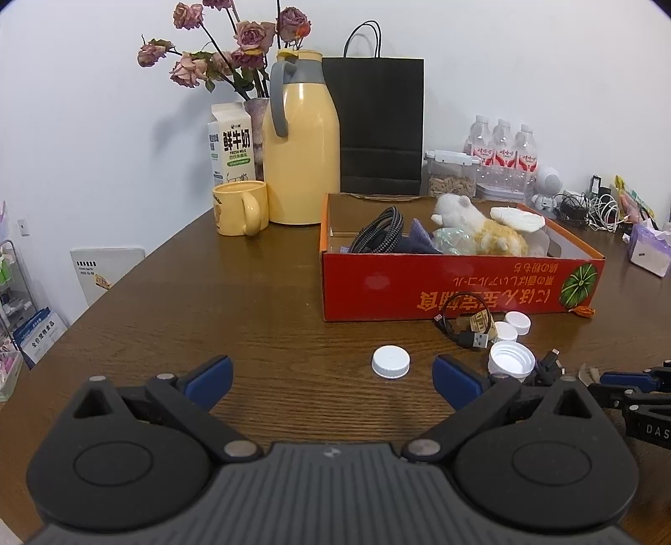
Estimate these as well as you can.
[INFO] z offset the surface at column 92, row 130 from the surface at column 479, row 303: 41.8 centimeters
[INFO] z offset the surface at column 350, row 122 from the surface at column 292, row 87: 14.3 centimeters
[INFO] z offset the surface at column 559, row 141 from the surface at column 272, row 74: 23.0 centimeters
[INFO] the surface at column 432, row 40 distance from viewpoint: 55.6 centimeters
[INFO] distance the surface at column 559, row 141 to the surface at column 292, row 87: 70.3 centimeters
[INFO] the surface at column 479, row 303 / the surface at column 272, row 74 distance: 42.1 centimeters
